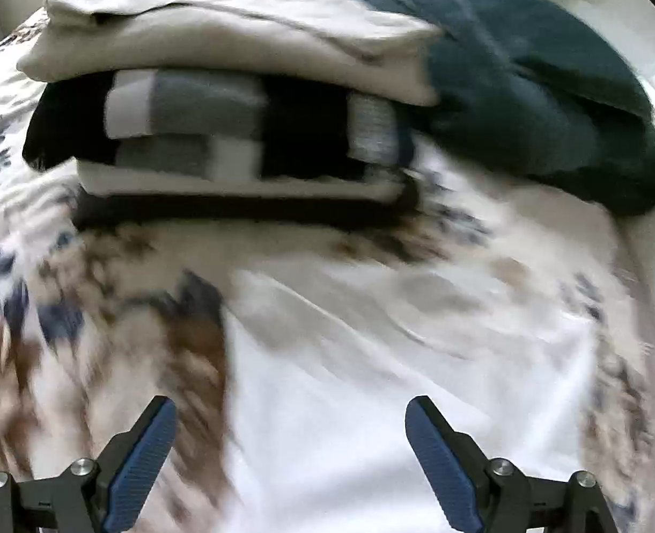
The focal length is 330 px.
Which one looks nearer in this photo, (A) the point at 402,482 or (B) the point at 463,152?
(A) the point at 402,482

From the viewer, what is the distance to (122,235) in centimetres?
20.2

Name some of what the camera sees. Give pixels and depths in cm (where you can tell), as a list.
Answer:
- dark teal garment (539,83)
- small white garment (384,389): 20.3 cm

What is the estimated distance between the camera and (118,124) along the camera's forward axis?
0.461 ft

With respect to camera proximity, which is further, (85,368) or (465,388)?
(465,388)

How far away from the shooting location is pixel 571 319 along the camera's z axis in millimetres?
291

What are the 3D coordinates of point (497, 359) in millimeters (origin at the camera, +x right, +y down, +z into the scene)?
(142, 71, 238)

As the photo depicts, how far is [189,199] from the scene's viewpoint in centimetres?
20.9

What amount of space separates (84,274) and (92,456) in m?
0.122

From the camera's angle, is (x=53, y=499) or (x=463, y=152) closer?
(x=53, y=499)

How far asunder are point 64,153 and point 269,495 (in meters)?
0.239

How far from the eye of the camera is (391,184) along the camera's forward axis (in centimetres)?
22.5

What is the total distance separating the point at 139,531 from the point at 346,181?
0.826 ft

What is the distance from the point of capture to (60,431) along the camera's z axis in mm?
126

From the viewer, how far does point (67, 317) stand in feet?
0.534

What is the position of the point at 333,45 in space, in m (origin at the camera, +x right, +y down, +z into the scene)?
(0.007, -0.131, 0.162)

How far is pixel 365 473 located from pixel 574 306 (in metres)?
0.313

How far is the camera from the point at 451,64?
1.048ft
